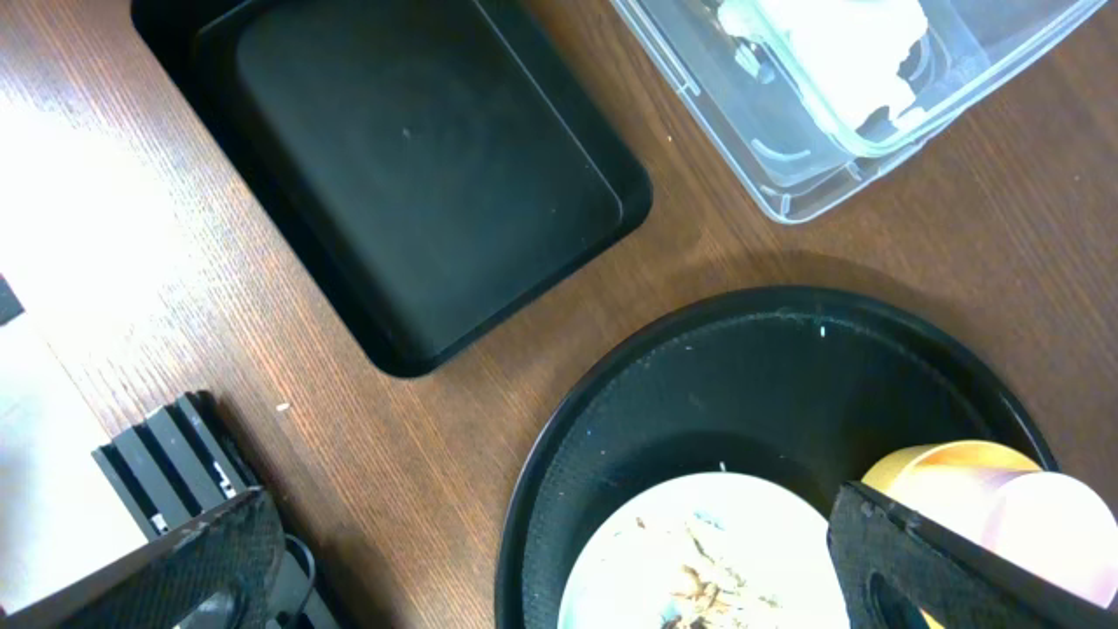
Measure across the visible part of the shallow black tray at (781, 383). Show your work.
True span ≈ 30.6 cm
Edges: (512, 501), (972, 355)
Span in the image = √((972 − 512)² + (501 − 355)²) = 483 px
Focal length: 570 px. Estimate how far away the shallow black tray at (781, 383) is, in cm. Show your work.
Depth = focal length × true span / span in the image = 570 × 30.6 / 483 = 36.1 cm
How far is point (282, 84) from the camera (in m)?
0.353
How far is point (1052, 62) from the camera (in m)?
0.399
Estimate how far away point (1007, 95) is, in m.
0.394
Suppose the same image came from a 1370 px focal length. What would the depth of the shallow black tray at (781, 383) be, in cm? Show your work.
Depth = focal length × true span / span in the image = 1370 × 30.6 / 483 = 86.8 cm
